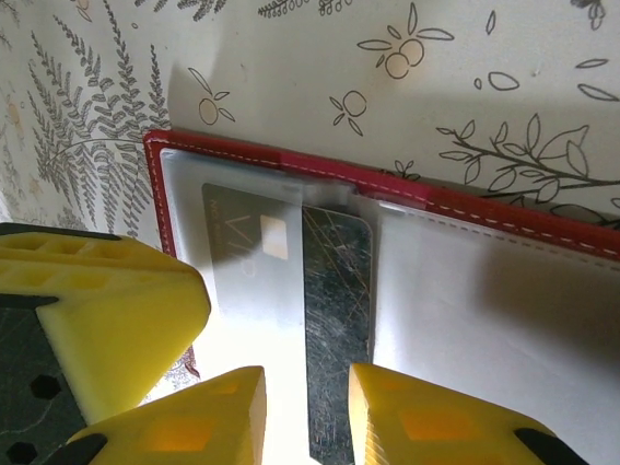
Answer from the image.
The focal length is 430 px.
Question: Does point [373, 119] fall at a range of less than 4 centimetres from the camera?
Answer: no

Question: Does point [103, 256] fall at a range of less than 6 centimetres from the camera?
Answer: no

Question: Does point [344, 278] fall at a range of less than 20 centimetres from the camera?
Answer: yes

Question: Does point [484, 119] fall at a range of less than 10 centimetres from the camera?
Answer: yes

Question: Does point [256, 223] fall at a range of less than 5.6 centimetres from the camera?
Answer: no

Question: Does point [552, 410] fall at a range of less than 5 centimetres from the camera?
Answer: no

